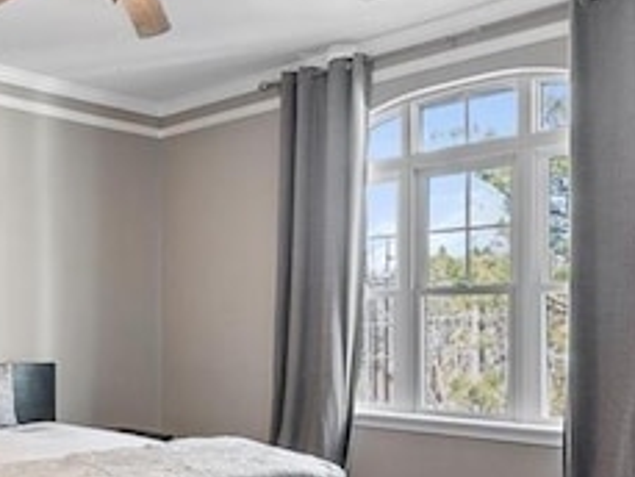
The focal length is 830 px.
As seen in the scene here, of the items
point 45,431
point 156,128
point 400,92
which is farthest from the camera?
point 156,128

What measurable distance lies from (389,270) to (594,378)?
4.30ft

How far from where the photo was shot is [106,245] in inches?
215

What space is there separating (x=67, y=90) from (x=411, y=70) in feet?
6.92

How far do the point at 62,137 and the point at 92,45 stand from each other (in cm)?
87

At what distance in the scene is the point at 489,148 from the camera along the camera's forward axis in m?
4.63

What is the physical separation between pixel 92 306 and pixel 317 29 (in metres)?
2.21

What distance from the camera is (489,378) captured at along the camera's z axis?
4.55 metres

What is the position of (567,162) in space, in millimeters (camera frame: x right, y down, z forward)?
(1126, -341, 4438)

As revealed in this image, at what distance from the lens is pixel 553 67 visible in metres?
4.38

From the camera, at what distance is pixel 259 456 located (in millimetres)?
3375

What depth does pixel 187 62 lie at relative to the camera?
5.02 m

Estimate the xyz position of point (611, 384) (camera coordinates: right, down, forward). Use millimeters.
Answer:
(1207, 644, 3933)

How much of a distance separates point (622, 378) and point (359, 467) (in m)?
1.51

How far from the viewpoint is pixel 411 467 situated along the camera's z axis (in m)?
4.60

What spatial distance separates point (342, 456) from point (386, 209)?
1.41 m

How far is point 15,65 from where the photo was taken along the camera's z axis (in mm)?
4808

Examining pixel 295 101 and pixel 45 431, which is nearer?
pixel 45 431

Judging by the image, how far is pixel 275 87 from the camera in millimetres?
5301

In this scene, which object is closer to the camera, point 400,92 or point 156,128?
point 400,92

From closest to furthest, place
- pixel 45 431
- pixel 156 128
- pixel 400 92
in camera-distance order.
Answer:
pixel 45 431 < pixel 400 92 < pixel 156 128

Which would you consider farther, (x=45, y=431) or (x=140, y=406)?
(x=140, y=406)

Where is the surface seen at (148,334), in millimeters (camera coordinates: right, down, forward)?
(-1187, 667, 5693)
